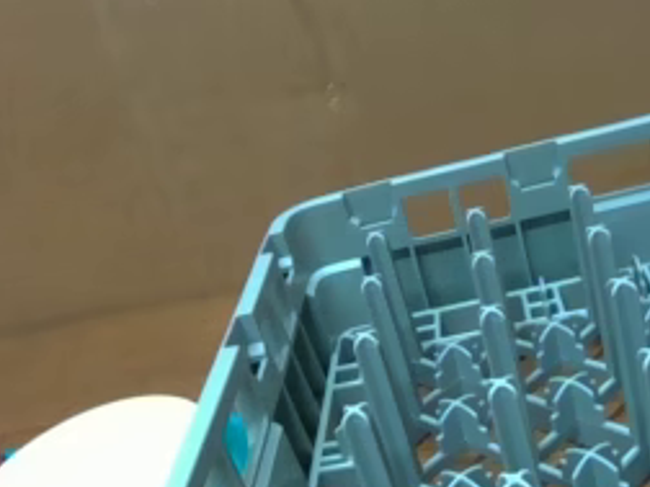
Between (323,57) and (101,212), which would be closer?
(323,57)

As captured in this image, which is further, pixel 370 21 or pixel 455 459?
pixel 370 21

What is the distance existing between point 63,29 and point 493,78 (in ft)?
1.013

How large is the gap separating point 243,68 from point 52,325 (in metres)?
0.296

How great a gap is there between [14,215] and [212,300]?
17.7 centimetres

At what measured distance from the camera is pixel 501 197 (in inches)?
18.69

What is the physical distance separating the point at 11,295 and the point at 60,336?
2.51 inches

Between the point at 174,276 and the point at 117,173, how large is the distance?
9.5cm

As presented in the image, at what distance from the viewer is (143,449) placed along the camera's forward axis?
1.301 ft

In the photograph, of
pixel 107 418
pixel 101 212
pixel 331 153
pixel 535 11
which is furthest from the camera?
pixel 101 212

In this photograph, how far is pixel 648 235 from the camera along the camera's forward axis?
464 mm

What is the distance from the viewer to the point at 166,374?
1.917ft

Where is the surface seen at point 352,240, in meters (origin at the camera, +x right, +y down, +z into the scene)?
(0.016, -0.001, 0.495)

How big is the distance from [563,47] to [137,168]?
1.067 feet

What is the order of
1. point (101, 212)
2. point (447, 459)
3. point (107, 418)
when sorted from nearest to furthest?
1. point (447, 459)
2. point (107, 418)
3. point (101, 212)

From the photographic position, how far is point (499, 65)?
564 mm

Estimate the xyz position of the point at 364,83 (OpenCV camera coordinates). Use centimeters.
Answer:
(2.8, -11.1, 58.8)

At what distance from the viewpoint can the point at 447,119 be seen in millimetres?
587

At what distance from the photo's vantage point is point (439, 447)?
380 mm

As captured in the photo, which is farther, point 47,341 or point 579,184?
point 47,341

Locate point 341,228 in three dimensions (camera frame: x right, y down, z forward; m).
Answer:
(0.010, -0.009, 0.493)

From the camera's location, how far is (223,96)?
0.613 m

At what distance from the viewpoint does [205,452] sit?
291mm
